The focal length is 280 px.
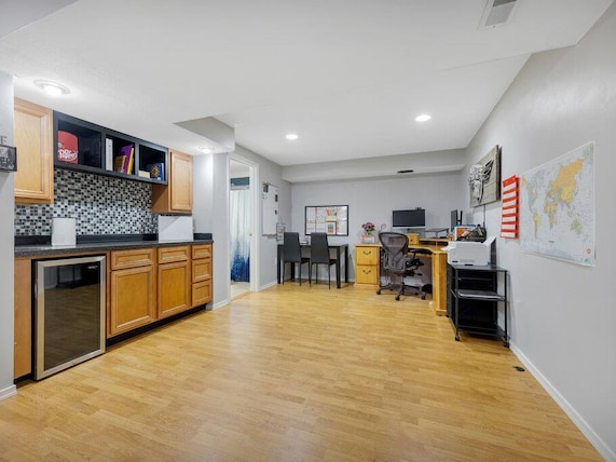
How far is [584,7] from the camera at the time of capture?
130 centimetres

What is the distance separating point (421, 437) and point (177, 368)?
1656 millimetres

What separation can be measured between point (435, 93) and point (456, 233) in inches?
64.9

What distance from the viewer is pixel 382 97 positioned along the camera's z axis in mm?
2692

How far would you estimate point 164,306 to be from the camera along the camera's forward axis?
2836 mm

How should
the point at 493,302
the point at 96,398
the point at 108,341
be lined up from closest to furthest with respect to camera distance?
1. the point at 96,398
2. the point at 108,341
3. the point at 493,302

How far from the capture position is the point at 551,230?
70.4 inches

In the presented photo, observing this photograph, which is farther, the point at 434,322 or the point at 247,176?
the point at 247,176

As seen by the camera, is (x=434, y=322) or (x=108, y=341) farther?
(x=434, y=322)

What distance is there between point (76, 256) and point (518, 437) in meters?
2.96

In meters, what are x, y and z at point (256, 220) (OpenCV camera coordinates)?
(-0.87, -0.17, 4.58)

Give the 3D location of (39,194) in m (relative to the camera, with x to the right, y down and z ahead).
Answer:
(-2.03, -0.27, 2.02)

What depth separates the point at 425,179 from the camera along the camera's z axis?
5.20 meters

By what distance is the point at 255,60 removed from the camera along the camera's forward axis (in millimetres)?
1642

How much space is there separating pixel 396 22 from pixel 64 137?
2.66m

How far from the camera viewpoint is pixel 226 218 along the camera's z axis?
3.67m

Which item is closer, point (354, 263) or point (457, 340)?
point (457, 340)

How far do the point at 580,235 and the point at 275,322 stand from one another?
8.50 feet

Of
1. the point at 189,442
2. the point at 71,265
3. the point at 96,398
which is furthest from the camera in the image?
the point at 71,265

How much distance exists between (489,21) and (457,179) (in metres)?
4.12

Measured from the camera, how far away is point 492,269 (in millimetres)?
2623

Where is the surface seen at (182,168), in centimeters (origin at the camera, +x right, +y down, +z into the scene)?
(-159, -79, 345)

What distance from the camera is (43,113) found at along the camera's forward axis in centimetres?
206
